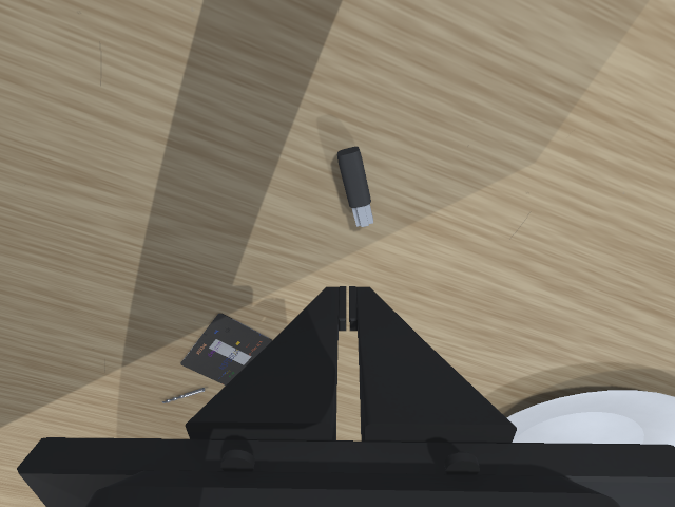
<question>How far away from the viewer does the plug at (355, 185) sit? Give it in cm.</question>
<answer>20.6</answer>
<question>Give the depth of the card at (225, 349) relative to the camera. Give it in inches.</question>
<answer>12.2</answer>
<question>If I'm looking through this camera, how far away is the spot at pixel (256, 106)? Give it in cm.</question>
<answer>19.7</answer>
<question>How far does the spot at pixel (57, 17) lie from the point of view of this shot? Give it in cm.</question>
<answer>17.8</answer>
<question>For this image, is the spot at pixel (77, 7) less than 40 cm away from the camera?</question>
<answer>yes</answer>
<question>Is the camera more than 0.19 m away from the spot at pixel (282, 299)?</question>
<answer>yes</answer>
